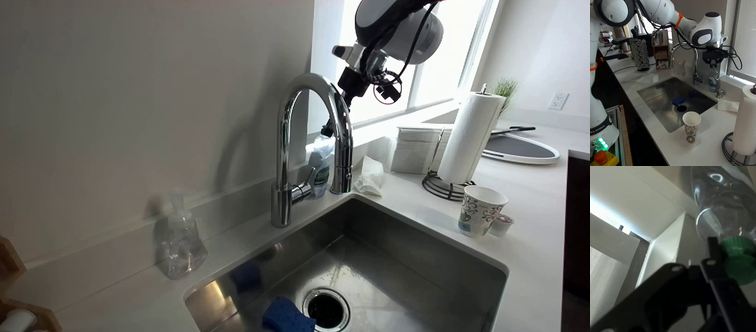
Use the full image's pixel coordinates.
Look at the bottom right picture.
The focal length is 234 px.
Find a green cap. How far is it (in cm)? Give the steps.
Position in the image: (742, 269)
Endpoints: (736, 236), (745, 284)
Size in the image = sqrt((745 - 736)^2 + (284 - 236)^2) = 49 px
Real size ≈ 3.4 cm
Depth = focal length * real size / size in the image = 234 * 3.4 / 49 = 16.2 cm
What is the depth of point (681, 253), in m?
0.260
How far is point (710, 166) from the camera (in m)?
0.215
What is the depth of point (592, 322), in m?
0.243
